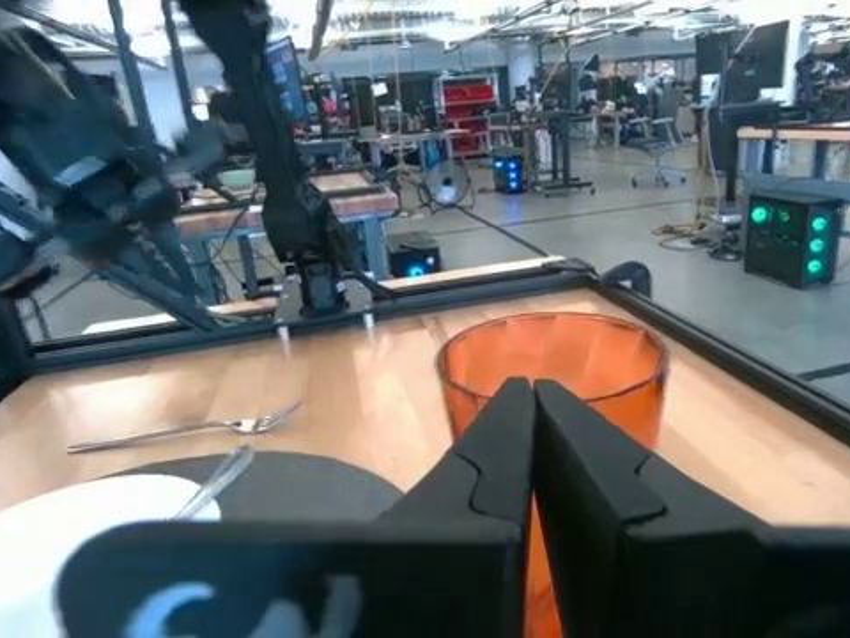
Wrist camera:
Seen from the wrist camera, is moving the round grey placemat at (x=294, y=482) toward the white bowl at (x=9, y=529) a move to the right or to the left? left
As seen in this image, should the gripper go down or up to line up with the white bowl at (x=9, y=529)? down
